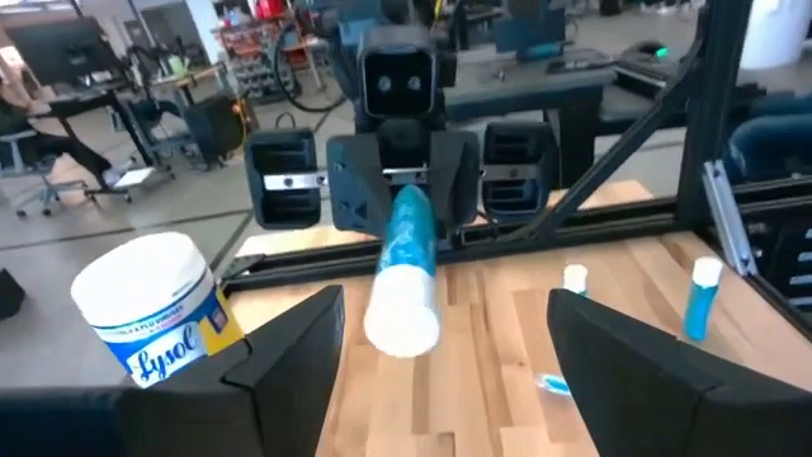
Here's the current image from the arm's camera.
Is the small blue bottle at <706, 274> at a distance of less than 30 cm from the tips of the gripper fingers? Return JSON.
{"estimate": false}
